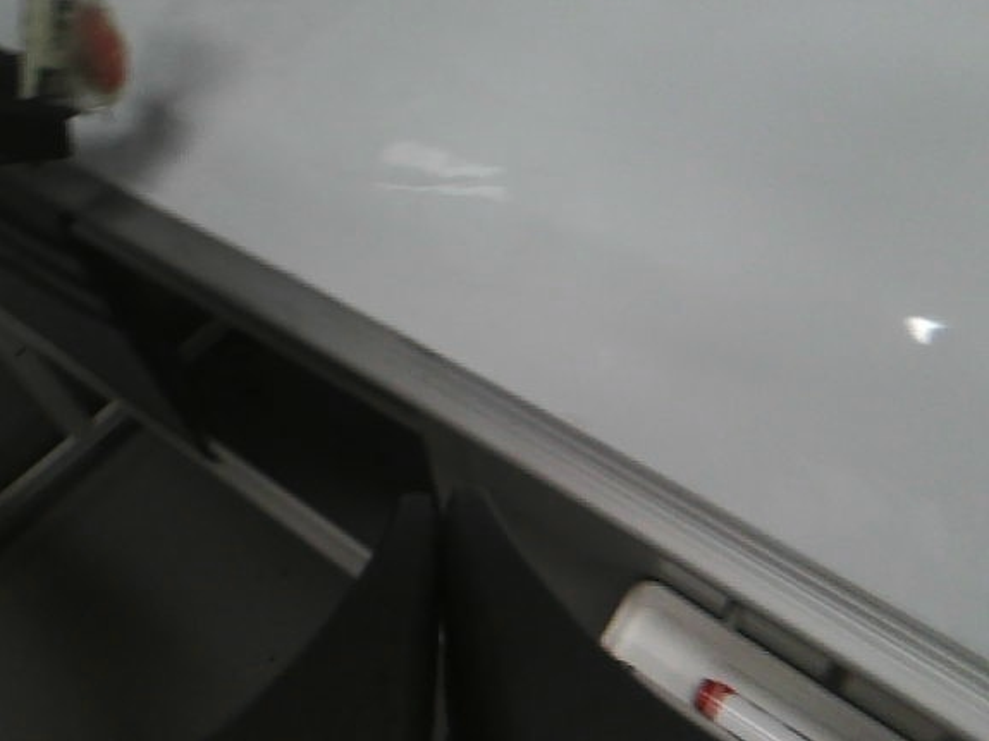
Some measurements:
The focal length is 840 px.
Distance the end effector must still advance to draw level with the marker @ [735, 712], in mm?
158 mm
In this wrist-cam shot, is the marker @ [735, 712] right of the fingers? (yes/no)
Yes
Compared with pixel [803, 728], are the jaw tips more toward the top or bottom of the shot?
Top
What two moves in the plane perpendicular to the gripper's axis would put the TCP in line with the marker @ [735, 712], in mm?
116 mm to the right / 189 mm down
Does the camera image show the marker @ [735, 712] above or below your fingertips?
Below
